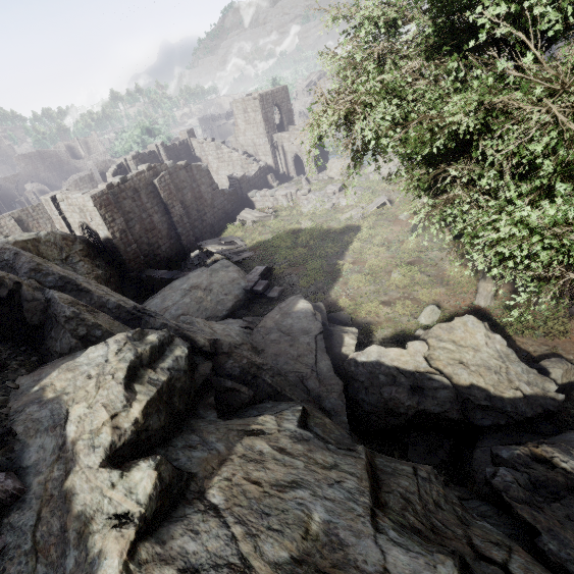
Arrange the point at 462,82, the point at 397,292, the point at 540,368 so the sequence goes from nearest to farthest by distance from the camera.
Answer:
1. the point at 462,82
2. the point at 540,368
3. the point at 397,292

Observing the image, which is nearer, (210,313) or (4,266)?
(4,266)

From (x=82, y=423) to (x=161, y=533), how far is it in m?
2.28

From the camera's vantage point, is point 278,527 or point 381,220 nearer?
point 278,527

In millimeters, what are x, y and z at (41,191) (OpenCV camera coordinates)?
(-57872, -22688, 74749)

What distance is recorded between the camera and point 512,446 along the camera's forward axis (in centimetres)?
590

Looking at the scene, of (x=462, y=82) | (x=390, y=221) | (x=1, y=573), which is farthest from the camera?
(x=390, y=221)

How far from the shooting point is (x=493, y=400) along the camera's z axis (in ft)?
27.7

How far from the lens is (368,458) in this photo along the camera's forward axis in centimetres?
493

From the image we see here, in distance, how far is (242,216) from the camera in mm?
29522

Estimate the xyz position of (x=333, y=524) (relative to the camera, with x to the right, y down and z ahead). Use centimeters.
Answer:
(51, 259, 369)

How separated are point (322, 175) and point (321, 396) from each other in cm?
3172

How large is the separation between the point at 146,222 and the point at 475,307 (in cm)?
2112

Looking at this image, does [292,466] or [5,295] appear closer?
[292,466]

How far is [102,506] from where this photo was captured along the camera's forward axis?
4.03 meters

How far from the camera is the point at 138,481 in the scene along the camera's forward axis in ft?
13.8

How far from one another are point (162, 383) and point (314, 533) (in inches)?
137

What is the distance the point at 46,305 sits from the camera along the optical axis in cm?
808

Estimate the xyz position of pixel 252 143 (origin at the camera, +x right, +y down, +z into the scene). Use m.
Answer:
(-4.31, -17.88, 39.62)

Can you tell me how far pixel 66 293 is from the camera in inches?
427

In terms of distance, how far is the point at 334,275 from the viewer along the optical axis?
1808 cm

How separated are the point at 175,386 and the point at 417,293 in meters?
11.9

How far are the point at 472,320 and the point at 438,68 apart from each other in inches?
258
